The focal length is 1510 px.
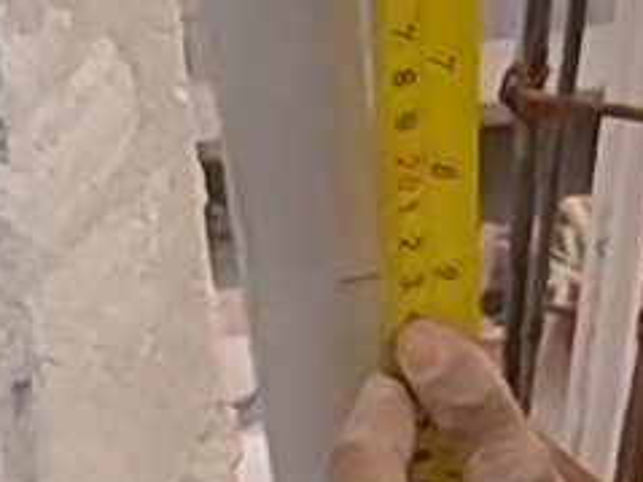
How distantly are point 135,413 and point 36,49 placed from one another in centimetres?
3.3

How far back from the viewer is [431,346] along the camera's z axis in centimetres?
34.5

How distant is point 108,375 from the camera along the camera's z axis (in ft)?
0.432

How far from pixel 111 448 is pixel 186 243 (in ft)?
0.062

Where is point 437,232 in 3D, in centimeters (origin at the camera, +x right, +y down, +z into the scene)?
(2.6, -0.2, 34.2)

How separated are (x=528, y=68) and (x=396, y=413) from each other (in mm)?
170

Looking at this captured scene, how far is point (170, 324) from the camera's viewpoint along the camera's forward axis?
5.24 inches

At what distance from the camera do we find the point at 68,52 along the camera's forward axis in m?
0.138

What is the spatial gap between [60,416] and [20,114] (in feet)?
0.086

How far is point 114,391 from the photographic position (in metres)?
0.131

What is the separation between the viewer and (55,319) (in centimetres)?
13.2

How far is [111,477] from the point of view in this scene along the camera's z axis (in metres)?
0.130

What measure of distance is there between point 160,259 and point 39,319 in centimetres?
1.1

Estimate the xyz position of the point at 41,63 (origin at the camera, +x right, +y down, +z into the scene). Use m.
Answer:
(-0.024, -0.015, 0.137)

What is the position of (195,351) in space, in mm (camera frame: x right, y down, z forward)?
(-11, 10, 133)

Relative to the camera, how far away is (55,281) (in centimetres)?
13.3

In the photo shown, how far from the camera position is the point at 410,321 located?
350 mm
